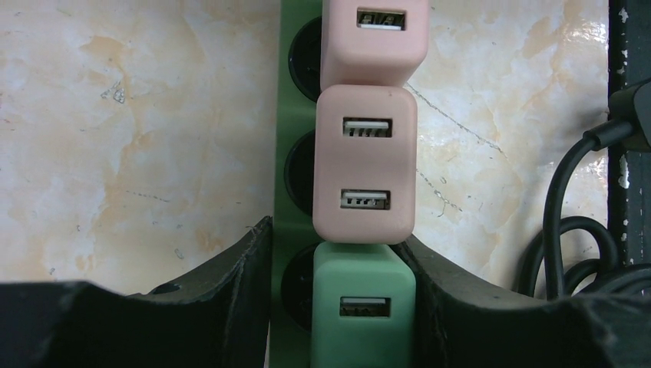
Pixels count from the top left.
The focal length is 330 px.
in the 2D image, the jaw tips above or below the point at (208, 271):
above
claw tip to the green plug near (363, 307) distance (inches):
3
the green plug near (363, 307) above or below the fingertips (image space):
below
